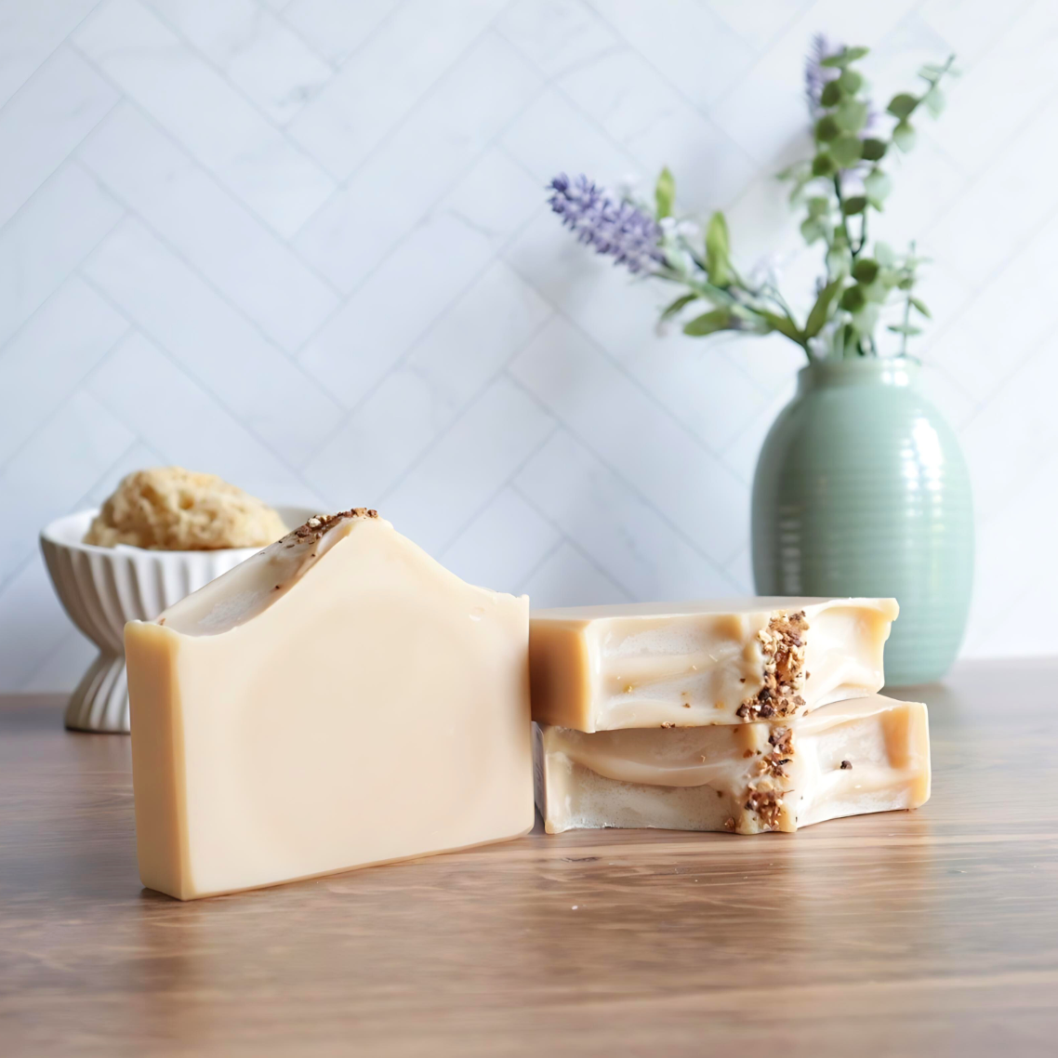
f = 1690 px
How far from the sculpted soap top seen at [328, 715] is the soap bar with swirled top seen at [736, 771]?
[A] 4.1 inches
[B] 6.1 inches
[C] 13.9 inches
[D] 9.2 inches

[A] 4.1 inches

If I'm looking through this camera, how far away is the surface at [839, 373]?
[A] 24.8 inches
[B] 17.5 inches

[A] 24.8 inches

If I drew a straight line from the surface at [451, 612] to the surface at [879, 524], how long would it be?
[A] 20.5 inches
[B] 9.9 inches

[B] 9.9 inches

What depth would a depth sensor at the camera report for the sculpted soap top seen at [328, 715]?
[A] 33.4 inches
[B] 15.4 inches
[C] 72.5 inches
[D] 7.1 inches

[B] 15.4 inches

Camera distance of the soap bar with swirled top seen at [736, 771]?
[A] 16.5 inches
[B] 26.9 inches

[A] 16.5 inches

